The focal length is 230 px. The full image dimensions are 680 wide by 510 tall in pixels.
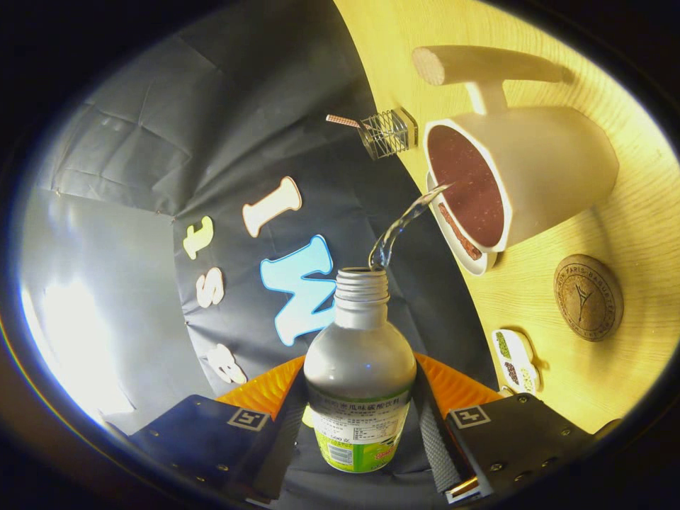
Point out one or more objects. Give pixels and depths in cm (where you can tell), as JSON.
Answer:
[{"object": "coaster", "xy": [588, 297]}, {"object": "thin clear stream", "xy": [400, 227]}, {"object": "cup", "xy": [524, 177], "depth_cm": 6.5}, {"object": "saucer", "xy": [472, 263], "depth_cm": 36.5}, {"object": "small wire rack", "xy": [389, 132]}, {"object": "bottle", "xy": [360, 368], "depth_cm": 9.3}]

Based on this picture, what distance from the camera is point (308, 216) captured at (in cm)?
76.6

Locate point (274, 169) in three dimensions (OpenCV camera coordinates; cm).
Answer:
(-27.8, -40.7, 88.3)

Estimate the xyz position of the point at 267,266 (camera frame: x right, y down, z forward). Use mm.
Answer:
(-261, 46, 806)

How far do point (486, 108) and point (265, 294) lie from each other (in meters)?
0.828

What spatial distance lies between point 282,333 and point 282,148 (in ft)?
2.682

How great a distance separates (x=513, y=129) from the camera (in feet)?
0.213

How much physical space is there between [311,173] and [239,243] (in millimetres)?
429

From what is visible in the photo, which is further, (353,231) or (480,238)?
(353,231)

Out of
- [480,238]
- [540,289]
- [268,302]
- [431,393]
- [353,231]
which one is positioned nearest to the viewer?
[431,393]

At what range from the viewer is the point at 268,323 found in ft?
2.517

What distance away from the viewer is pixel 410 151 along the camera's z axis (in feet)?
1.573

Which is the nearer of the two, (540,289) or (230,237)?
(540,289)

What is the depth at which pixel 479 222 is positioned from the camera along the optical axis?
0.123 m

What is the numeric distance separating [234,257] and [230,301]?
0.682 feet

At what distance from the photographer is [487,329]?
46.9cm

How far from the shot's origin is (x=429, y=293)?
0.567 metres

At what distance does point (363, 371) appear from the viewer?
9.3 cm
